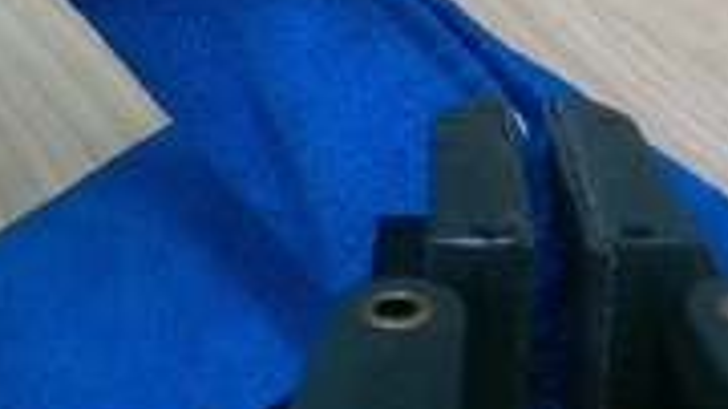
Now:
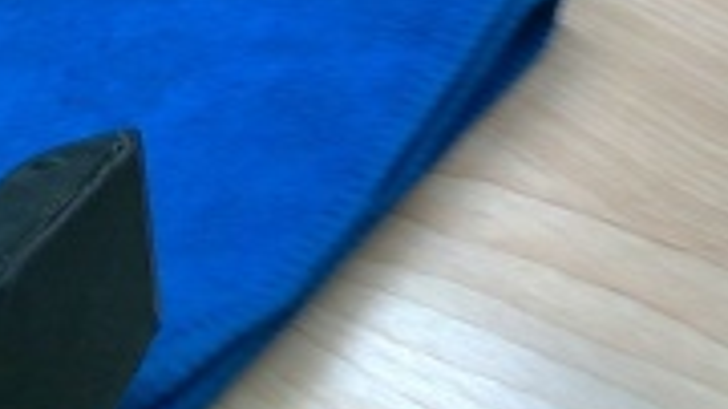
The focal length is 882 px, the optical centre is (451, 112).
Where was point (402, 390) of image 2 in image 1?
out of view
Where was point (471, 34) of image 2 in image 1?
out of view
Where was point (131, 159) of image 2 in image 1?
on the gripper
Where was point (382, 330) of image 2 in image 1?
out of view
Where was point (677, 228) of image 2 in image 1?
out of view
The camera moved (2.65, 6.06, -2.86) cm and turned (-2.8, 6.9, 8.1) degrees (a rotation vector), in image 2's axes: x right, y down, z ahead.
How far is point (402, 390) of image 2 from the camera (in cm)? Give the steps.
Match in image 1: out of view, so can't triangulate
Estimated depth: about 15.7 cm
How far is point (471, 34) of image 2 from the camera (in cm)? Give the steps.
Match in image 1: out of view, so can't triangulate
Estimated depth: about 17.5 cm
